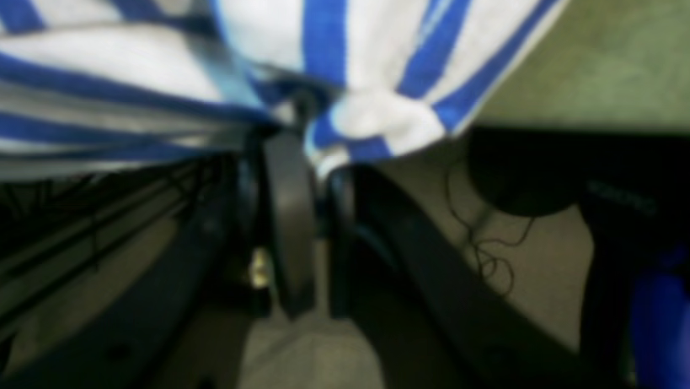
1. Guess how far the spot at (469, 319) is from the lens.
Roughly 6.5 cm from the viewpoint.
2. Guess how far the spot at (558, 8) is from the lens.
Roughly 8.1 cm from the viewpoint.
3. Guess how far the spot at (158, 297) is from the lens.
Roughly 6.6 cm from the viewpoint.
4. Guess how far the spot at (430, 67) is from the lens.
Roughly 7.8 cm from the viewpoint.
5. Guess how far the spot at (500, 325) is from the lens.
Roughly 6.4 cm from the viewpoint.
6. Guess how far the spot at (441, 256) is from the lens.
Roughly 7.7 cm from the viewpoint.
